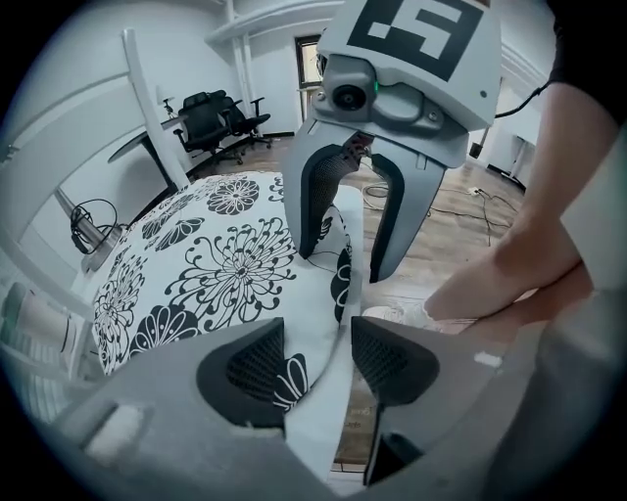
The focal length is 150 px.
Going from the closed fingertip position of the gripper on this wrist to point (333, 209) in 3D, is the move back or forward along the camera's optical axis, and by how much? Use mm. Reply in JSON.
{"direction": "forward", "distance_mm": 52}

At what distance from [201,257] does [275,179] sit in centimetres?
16.5

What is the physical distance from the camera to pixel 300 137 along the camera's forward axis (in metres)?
0.107

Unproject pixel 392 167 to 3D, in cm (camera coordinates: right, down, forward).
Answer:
(5.9, -5.9, 9.7)

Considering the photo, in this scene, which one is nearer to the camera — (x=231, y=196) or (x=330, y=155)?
(x=330, y=155)

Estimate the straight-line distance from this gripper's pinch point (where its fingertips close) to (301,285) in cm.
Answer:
3.0

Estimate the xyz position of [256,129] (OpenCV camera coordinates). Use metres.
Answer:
(-0.944, -1.849, 1.901)

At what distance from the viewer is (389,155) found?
3.73 inches

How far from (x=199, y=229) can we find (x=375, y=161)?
0.629 ft

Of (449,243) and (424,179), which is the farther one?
(449,243)

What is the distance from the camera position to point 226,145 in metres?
2.095

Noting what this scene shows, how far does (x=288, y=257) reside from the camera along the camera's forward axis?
0.140m

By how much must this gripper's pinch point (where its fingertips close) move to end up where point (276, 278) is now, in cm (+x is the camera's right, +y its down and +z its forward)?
(-4.2, -2.4, 1.6)

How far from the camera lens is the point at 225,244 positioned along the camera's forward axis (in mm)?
145

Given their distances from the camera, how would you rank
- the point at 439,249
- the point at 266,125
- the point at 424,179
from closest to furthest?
the point at 424,179, the point at 439,249, the point at 266,125

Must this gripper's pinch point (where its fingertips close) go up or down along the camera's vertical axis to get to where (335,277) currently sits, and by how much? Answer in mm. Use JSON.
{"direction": "up", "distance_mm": 26}

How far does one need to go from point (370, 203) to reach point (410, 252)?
0.423 metres

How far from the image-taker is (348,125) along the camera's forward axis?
9.6 cm

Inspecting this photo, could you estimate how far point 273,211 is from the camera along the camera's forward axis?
7.20 inches

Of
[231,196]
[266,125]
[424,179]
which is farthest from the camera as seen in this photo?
[266,125]

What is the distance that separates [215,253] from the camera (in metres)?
0.135

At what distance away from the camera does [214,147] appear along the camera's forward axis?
139.3 centimetres

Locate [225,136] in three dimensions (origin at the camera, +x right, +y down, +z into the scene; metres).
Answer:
(-1.058, -1.289, 1.346)

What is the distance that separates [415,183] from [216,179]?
30.8 cm

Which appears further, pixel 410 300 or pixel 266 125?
pixel 266 125

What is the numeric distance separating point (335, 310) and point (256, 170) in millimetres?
1698

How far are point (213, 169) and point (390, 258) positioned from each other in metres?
2.192
